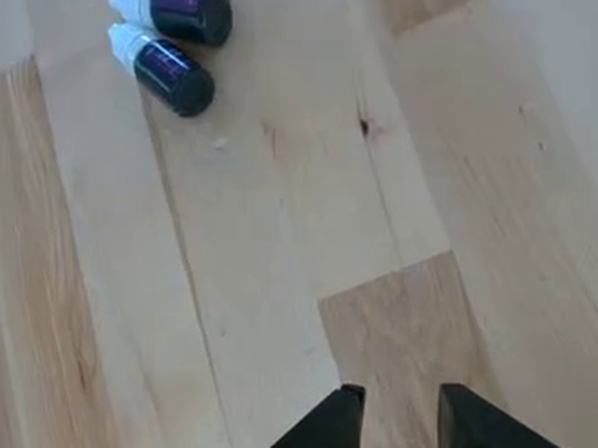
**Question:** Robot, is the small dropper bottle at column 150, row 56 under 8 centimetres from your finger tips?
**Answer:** No

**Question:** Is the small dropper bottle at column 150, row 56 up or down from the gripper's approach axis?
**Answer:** Up

